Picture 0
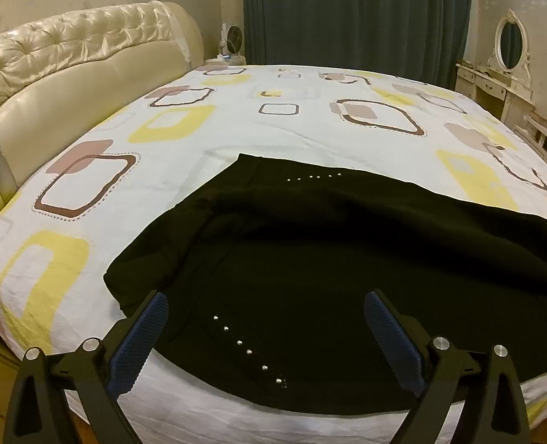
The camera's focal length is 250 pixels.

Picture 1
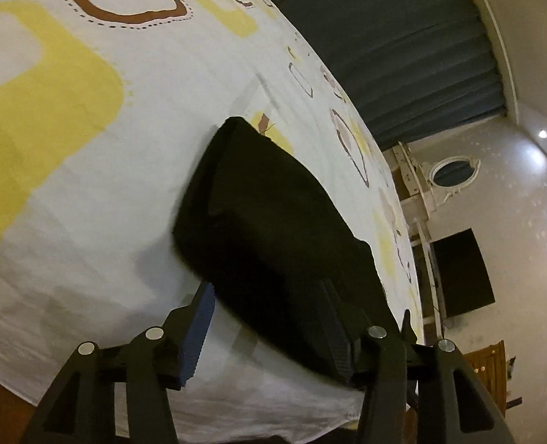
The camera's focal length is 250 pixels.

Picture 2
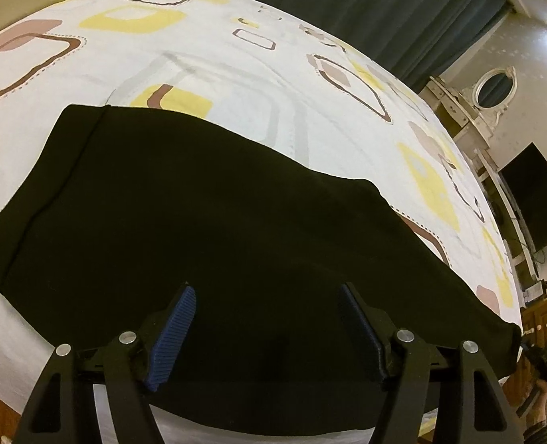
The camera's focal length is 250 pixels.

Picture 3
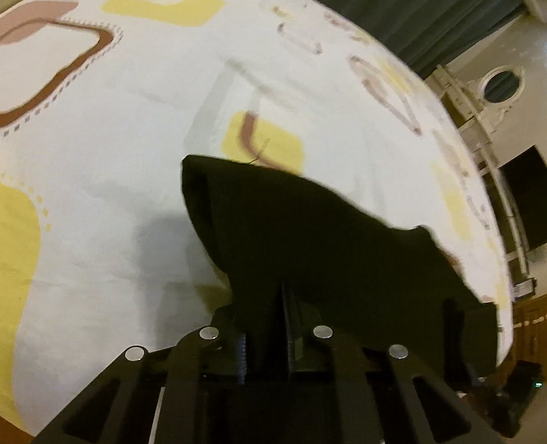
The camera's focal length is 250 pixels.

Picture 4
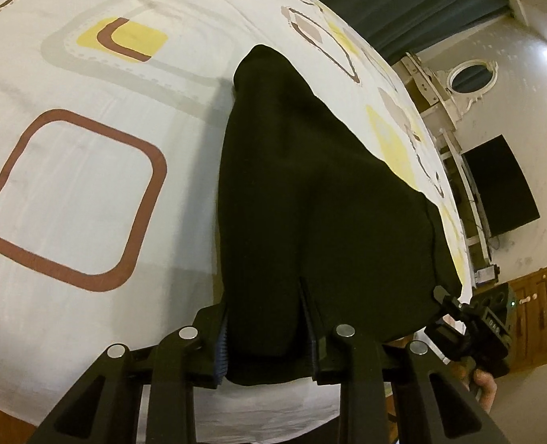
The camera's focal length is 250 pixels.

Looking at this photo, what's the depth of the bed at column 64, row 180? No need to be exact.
0.10 m
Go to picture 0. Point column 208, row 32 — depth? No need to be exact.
1.80 m
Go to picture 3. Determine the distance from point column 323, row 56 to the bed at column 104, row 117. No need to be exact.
0.46 m
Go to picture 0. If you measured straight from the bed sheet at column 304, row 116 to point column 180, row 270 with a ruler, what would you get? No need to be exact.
0.49 m
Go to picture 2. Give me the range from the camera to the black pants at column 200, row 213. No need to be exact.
0.15 m
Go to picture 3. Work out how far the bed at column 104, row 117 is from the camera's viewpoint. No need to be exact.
0.16 m
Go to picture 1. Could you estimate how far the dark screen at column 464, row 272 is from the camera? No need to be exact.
1.67 m
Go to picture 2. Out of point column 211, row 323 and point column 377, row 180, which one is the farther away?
point column 377, row 180
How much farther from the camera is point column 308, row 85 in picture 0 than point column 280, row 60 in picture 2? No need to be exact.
0.41 m
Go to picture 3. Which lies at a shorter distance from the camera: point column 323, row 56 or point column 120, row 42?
point column 120, row 42
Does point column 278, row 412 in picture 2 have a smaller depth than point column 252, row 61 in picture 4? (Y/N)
Y
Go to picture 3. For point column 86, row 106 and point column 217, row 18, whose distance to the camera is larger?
point column 217, row 18
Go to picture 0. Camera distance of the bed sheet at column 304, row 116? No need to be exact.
0.57 m
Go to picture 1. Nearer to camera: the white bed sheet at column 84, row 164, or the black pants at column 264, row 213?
the white bed sheet
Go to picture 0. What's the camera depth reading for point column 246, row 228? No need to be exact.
0.26 m
